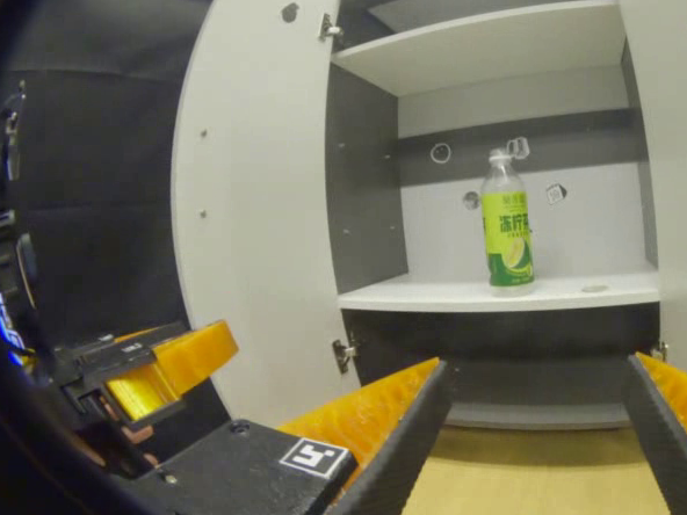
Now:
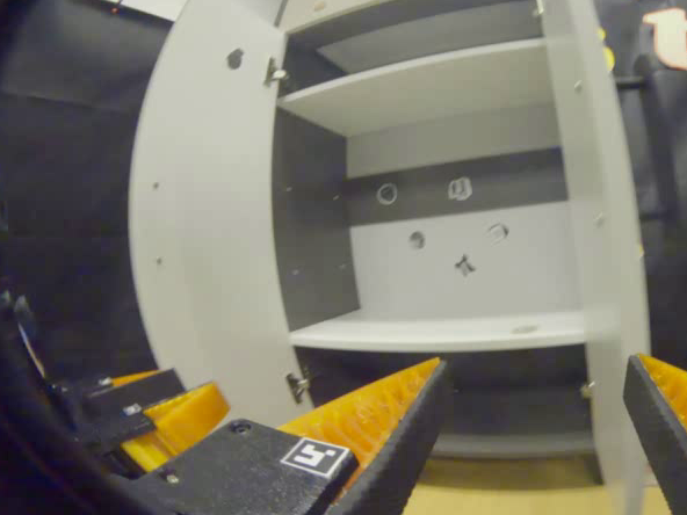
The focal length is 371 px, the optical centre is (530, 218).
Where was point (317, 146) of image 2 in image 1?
[369, 104]
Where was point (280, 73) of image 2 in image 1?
[334, 29]
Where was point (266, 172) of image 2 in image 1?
[319, 127]
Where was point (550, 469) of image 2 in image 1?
[606, 443]
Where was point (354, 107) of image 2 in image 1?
[410, 64]
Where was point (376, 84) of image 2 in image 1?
[439, 38]
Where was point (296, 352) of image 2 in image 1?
[344, 315]
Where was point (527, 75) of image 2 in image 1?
[592, 35]
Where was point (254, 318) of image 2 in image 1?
[302, 279]
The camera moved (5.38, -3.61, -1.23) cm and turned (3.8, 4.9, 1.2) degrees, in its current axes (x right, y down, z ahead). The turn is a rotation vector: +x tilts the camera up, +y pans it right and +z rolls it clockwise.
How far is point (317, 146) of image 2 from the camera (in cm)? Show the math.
Match in image 1: (369, 104)
Lens distortion: too large to triangulate
Depth by eye ≈ 62.5 cm
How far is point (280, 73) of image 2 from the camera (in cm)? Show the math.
Match in image 1: (334, 29)
Lens distortion: too large to triangulate
Depth by eye ≈ 47.6 cm
